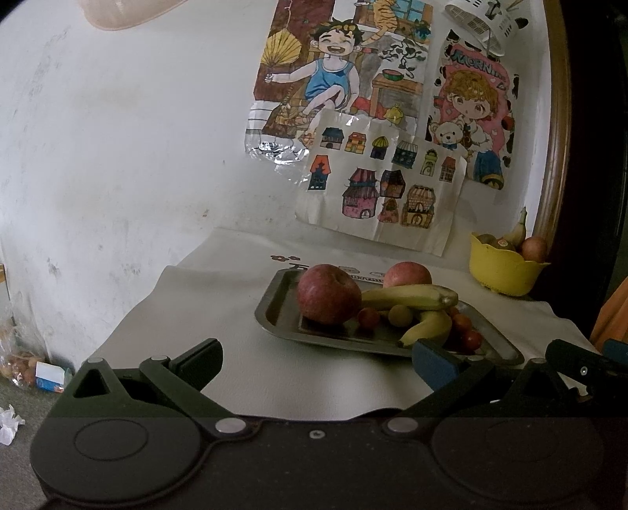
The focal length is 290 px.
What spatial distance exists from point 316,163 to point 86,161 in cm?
62.3

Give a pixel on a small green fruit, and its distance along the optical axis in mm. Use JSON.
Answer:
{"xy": [400, 315], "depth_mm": 329}

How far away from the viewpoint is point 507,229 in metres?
0.674

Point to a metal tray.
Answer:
[275,326]

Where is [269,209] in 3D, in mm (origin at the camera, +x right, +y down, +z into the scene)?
(-105, -134, 639)

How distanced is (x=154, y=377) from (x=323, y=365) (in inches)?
7.43

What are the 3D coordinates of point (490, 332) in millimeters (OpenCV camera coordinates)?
(238, 85, 346)

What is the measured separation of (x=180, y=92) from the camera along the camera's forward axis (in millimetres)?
542

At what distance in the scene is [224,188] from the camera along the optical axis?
620 millimetres

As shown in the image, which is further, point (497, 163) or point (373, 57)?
point (497, 163)

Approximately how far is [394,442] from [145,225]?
0.745 m

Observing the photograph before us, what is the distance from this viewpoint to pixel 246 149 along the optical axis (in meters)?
0.595

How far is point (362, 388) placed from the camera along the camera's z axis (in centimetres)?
22.8

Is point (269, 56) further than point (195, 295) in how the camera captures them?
Yes

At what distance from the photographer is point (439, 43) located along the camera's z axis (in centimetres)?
51.8

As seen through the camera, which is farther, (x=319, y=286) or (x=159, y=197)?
(x=159, y=197)

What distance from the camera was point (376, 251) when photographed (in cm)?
66.6

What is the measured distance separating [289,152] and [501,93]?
1.940 ft

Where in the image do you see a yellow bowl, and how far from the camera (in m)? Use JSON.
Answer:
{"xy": [502, 271], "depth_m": 0.524}

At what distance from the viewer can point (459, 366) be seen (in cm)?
9.9
